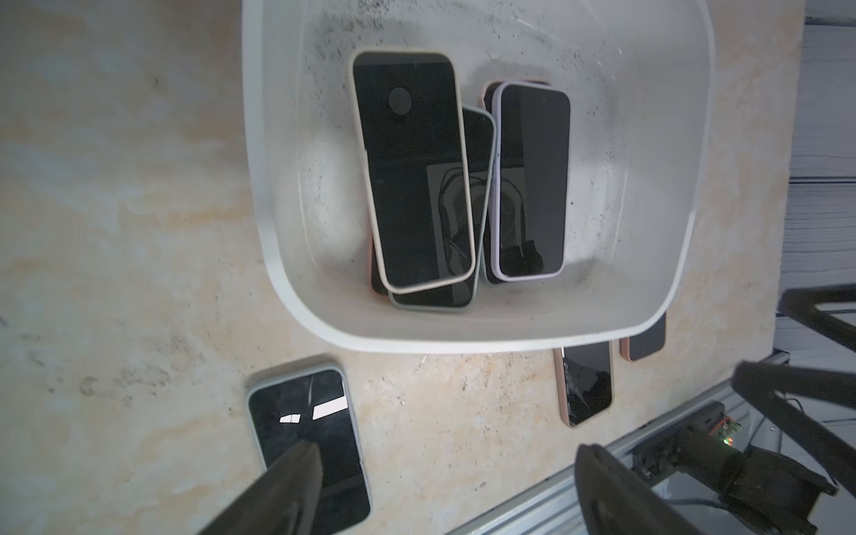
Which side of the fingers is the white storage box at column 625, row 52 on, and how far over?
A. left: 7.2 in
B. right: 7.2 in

B. right: 7.2 in

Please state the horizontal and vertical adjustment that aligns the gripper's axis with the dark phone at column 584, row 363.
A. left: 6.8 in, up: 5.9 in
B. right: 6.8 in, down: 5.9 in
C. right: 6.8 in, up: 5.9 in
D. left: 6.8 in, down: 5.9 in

B. right: 6.8 in, down: 5.9 in

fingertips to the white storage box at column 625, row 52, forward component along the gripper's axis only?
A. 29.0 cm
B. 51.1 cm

A. 29.0 cm

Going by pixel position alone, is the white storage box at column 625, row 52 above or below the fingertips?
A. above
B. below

A. above

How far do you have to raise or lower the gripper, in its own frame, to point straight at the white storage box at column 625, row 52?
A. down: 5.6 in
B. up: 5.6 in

B. up: 5.6 in

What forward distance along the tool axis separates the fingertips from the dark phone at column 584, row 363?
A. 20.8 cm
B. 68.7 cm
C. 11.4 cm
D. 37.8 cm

A. 20.8 cm

